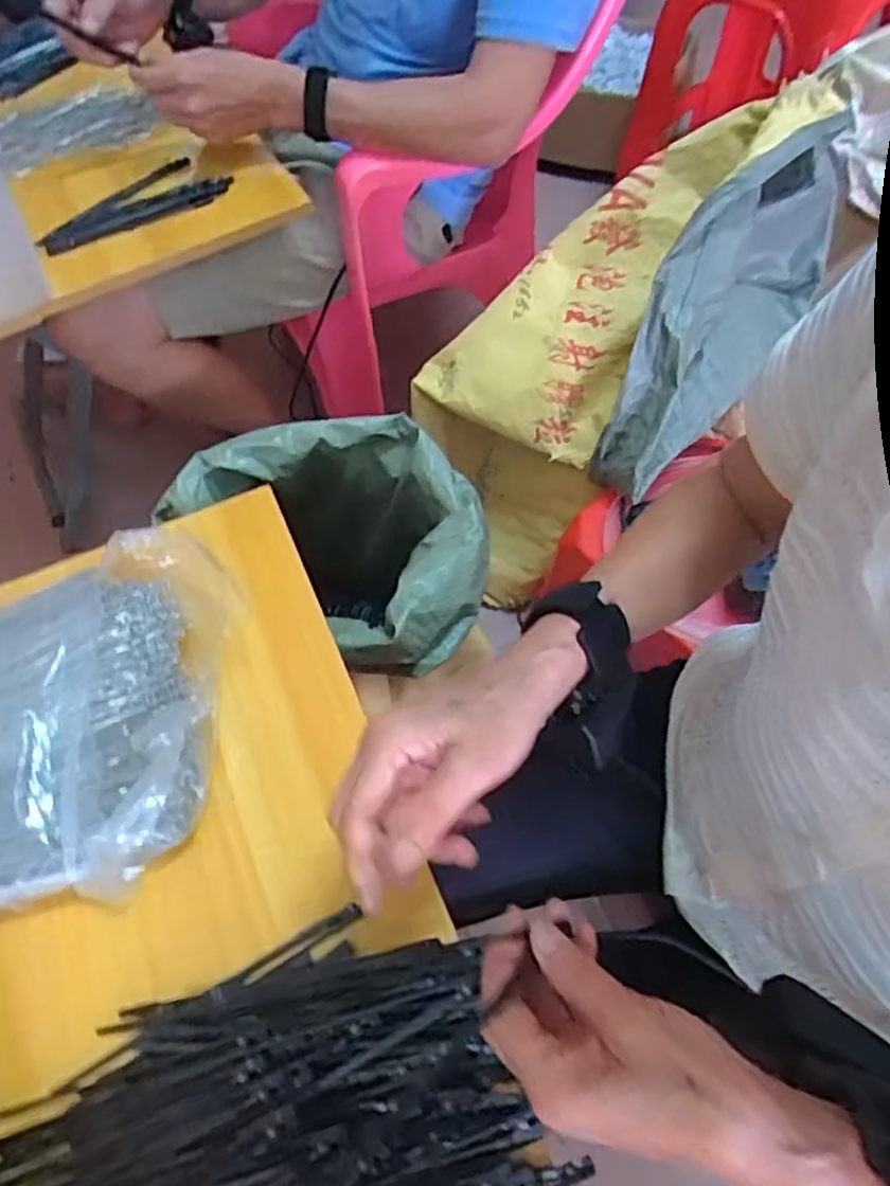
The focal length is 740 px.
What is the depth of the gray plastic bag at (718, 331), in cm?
77.1
